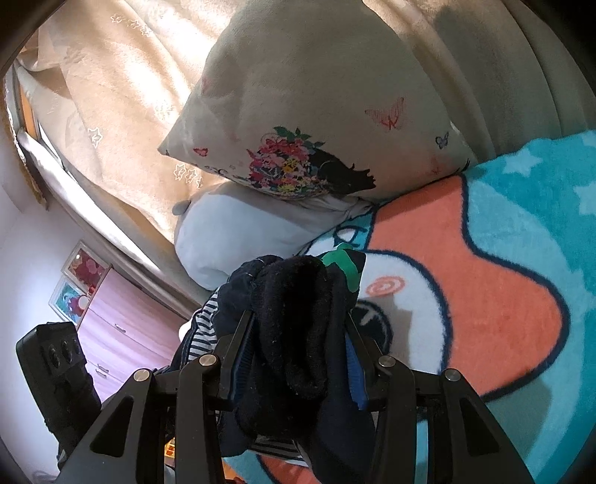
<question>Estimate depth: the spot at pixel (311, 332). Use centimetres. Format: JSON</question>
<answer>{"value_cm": 10.7}</answer>
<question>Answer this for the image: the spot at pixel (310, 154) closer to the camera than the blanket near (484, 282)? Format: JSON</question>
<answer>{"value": false}</answer>
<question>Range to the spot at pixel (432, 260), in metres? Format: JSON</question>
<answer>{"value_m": 0.192}</answer>
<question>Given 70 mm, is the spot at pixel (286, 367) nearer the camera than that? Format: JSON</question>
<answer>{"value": false}</answer>
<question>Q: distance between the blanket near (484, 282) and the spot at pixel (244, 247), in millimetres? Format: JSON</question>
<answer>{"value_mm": 339}</answer>
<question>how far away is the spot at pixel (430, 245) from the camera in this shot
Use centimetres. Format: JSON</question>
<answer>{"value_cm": 20.2}</answer>
